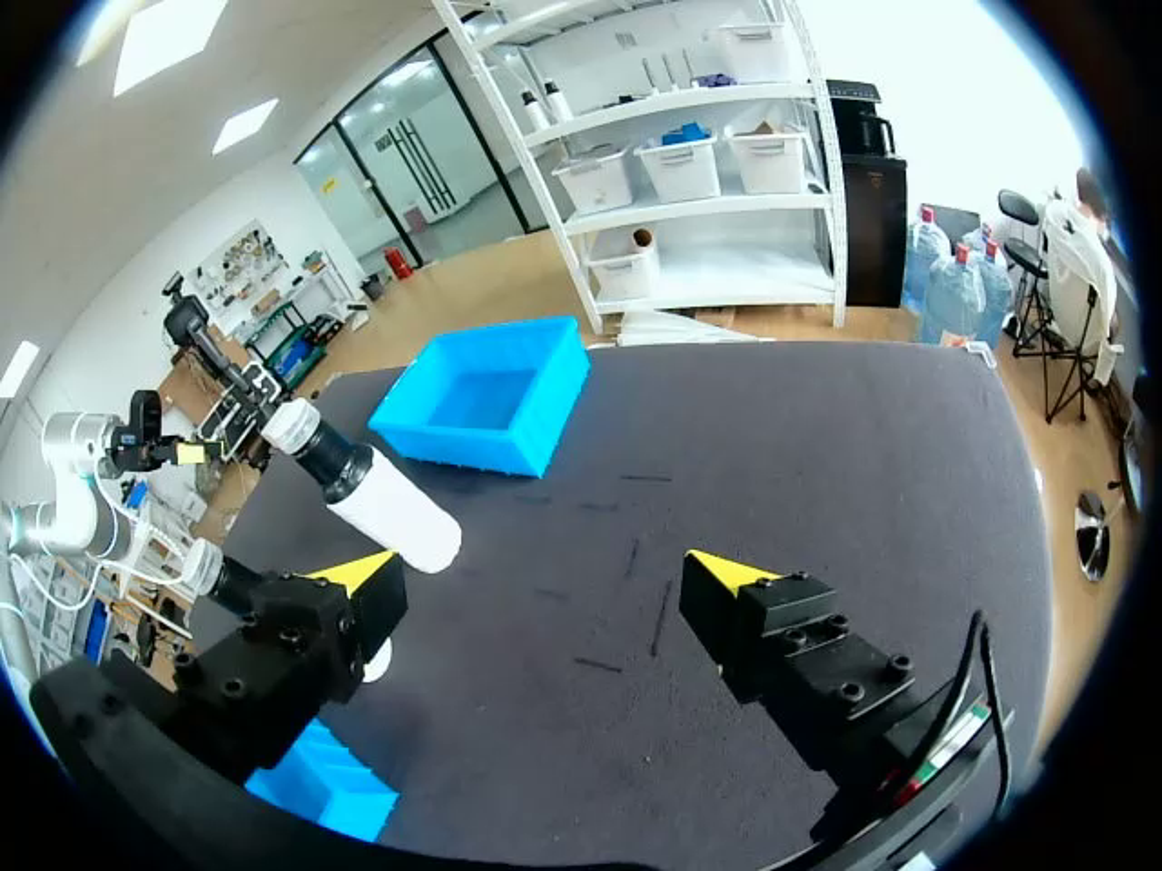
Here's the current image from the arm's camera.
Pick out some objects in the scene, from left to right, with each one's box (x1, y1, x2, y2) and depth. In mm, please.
- blue plastic bin: [369, 318, 590, 477]; 477 mm
- white bottle: [521, 91, 550, 131]; 1110 mm
- white bottle: [545, 80, 574, 123]; 1061 mm
- white plastic storage box: [552, 145, 634, 214]; 1265 mm
- white storage shelf: [565, 178, 832, 236]; 1247 mm
- white plastic storage box: [586, 227, 661, 301]; 1515 mm
- white storage shelf: [596, 243, 835, 314]; 1468 mm
- white plastic storage box: [635, 136, 721, 203]; 1064 mm
- white plastic storage box: [726, 129, 806, 194]; 892 mm

